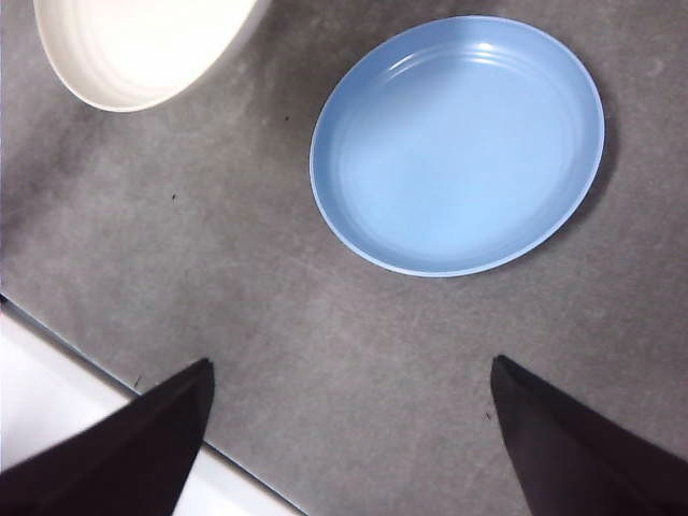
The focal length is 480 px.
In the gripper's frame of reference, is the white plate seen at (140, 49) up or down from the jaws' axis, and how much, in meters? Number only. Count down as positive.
-0.084
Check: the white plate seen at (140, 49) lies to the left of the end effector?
Yes
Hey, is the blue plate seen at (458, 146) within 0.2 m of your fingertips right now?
No
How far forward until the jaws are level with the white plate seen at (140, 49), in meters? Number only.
0.262
